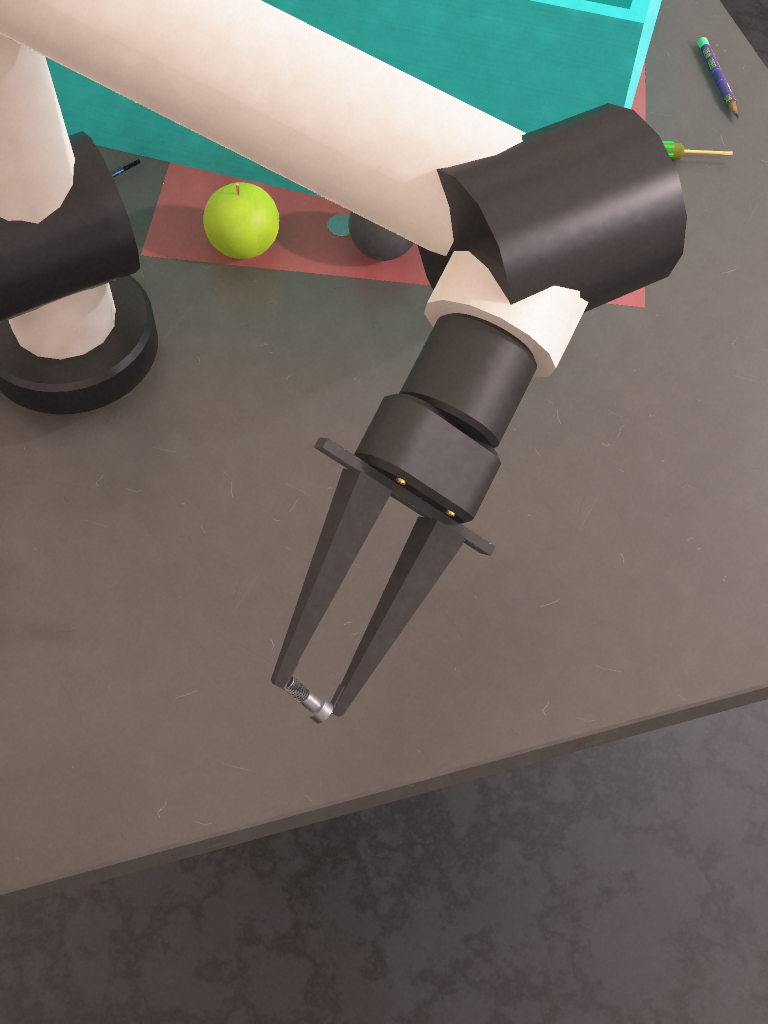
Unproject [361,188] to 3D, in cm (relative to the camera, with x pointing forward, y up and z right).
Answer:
(60.8, 16.8, -1.2)

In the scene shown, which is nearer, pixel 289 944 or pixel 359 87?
pixel 359 87

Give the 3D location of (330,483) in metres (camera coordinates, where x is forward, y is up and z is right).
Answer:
(0.845, 0.021, -0.039)

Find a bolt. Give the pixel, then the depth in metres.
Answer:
(311, 702), 0.581 metres

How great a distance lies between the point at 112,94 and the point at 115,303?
0.688 ft

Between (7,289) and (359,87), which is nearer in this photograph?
(359,87)

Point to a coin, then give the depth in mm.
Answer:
(339,225), 979 mm

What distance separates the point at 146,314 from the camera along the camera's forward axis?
0.880 m

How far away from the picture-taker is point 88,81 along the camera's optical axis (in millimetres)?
969

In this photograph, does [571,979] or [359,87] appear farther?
[571,979]

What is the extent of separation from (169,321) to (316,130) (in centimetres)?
35.5

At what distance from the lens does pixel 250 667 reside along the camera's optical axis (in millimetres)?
768

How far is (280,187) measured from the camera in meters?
1.004

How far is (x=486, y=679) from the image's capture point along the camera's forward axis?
30.18 inches

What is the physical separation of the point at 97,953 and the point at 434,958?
0.378 meters

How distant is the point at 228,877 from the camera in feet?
4.473

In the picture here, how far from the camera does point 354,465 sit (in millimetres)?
579

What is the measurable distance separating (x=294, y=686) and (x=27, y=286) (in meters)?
0.356

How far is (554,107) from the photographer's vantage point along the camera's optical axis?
33.74 inches
